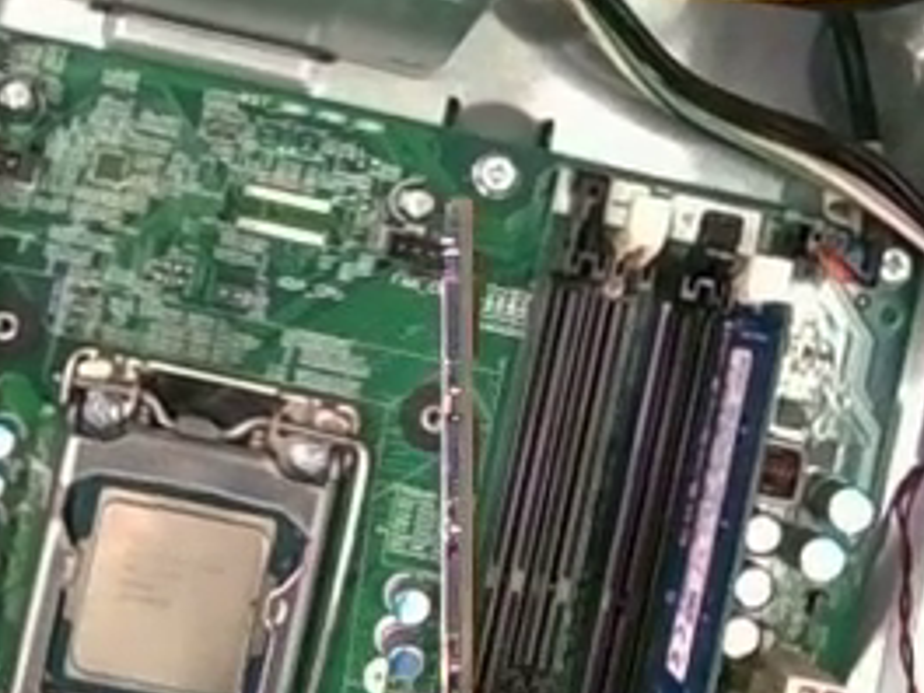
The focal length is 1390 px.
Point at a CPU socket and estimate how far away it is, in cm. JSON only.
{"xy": [183, 586], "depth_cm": 23.2}
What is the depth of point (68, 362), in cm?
23.3
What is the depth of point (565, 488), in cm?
23.7
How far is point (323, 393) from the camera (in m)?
0.239
